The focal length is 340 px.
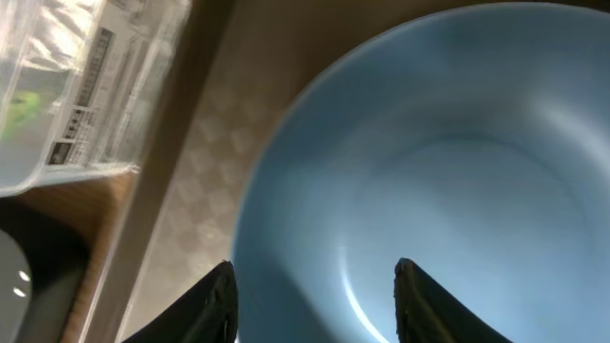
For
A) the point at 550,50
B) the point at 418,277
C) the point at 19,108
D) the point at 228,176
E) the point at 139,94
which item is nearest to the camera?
the point at 418,277

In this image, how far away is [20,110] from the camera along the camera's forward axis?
0.107m

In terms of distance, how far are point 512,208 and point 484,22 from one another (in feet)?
0.288

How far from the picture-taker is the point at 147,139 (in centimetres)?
17.9

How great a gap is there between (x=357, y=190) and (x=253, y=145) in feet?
0.193

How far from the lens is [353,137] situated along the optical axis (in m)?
0.163

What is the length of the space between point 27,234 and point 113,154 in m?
0.058

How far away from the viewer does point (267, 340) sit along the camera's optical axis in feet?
0.468

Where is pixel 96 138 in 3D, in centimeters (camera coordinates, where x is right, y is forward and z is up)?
(-8.9, 14.7, 1.4)

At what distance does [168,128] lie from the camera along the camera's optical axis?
0.183 meters

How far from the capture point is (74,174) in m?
0.145

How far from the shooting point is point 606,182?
154mm

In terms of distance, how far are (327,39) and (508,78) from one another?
8.8 cm

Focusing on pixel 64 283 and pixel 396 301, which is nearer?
pixel 396 301

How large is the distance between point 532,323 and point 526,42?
12.7 centimetres

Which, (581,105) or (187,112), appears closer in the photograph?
(581,105)

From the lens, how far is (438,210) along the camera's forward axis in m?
0.167

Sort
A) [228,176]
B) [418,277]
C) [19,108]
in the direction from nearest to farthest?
1. [418,277]
2. [19,108]
3. [228,176]

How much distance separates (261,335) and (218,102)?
115 millimetres

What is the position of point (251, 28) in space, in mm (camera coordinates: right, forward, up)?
(-28, 180, 76)

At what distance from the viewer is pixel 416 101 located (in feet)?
0.535

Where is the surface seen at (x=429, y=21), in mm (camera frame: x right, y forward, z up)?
(46, 125, 56)

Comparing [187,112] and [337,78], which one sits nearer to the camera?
[337,78]
